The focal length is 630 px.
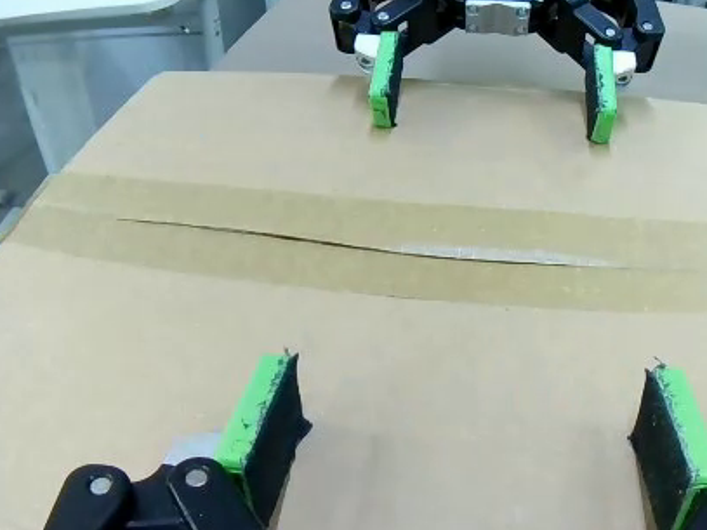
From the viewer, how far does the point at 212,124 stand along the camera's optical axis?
260 millimetres

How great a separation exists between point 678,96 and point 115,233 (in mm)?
463

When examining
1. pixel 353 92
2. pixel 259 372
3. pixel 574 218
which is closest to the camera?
pixel 259 372

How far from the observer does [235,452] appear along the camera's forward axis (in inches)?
4.13

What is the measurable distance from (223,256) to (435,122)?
11.2 cm

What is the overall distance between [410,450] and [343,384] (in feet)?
0.09

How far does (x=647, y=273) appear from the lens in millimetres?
173

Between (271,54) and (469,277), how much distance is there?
0.47 meters

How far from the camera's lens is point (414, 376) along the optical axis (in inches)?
6.11

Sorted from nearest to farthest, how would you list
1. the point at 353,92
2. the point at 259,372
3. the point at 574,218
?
the point at 259,372
the point at 574,218
the point at 353,92

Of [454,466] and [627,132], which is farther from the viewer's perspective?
[627,132]

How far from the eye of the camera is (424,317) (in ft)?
0.56

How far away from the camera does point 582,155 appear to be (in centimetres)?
22.4

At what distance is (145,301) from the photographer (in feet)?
0.60

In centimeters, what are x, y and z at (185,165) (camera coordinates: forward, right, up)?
(23.9, -6.6, 3.8)

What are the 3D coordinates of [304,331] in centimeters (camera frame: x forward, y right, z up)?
(17.1, -1.3, -1.8)

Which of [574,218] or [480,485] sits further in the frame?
[574,218]

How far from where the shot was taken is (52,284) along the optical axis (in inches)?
7.54

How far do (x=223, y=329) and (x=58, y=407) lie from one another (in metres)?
0.05

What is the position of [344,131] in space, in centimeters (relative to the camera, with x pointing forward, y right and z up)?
(24.8, -0.4, 5.3)

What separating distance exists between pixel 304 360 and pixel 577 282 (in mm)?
80

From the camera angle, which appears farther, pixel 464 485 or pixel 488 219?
pixel 488 219

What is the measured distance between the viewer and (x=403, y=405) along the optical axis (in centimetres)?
14.9
